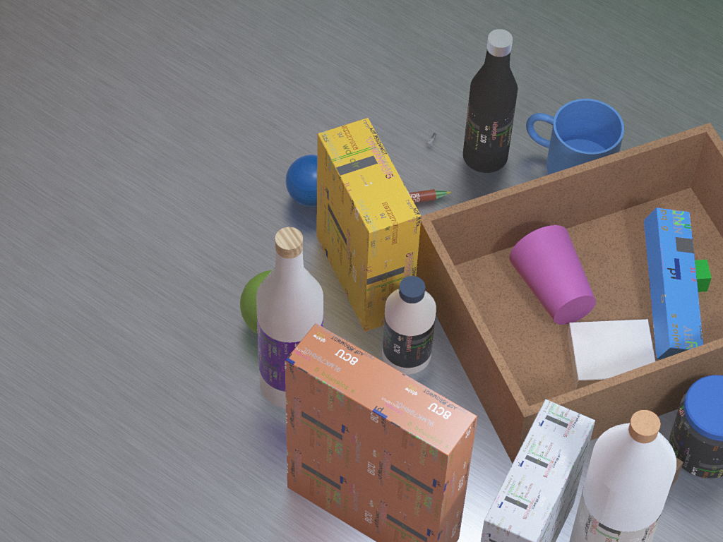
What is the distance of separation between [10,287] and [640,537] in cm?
84.7

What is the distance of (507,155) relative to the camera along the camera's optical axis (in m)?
2.461

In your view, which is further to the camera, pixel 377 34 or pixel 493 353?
pixel 377 34

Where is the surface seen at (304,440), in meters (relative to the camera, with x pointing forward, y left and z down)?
(2.074, 0.063, 0.186)

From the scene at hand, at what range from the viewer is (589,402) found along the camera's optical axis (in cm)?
215.5

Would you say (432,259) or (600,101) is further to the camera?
(600,101)

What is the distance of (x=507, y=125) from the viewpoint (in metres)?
2.395

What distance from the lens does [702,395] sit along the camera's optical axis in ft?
7.090

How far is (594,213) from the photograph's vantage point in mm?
2410

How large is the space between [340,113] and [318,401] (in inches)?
24.97

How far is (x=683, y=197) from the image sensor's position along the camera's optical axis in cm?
244.5

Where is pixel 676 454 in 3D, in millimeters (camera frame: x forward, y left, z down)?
(2214, -370, 217)

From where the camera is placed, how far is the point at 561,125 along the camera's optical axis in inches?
96.53

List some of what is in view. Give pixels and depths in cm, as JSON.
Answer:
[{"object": "bottle", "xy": [284, 312], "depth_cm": 209.3}]

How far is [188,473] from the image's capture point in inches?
86.76

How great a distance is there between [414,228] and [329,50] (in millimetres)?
485

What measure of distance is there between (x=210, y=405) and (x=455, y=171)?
1.544 feet

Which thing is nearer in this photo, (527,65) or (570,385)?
(570,385)
